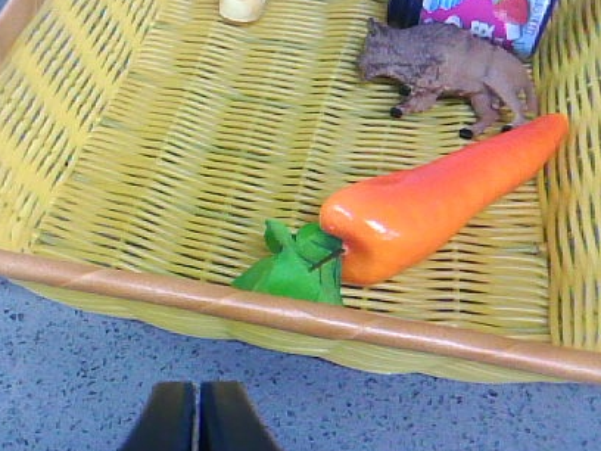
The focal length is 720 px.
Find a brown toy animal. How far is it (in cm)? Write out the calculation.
Position in the image: (438, 58)
Opposite edges: (361, 53), (537, 104)
Span in pixels = √((537 - 361)² + (104 - 53)²) = 183 px
True span ≈ 8.9 cm
Distance from the camera = focal length × true span / span in pixels = 720 × 8.9 / 183 = 35.0 cm
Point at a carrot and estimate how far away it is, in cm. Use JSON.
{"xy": [395, 217], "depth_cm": 28.4}
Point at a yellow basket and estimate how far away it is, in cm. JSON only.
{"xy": [109, 151], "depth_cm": 35.6}
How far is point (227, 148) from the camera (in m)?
0.36
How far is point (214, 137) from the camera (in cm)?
36.4
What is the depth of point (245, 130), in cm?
36.7
